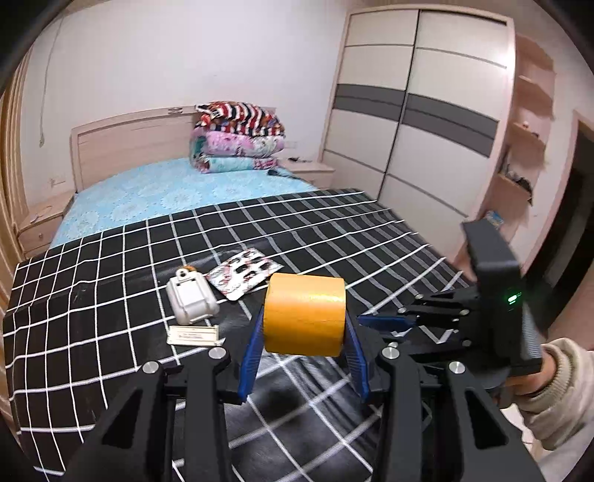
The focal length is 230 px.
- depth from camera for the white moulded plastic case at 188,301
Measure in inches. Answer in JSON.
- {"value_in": 8.7}
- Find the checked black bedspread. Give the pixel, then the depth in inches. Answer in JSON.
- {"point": [334, 237], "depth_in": 16.4}
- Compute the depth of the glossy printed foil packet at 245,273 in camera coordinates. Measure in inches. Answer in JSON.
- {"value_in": 11.4}
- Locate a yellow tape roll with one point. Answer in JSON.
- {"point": [304, 314]}
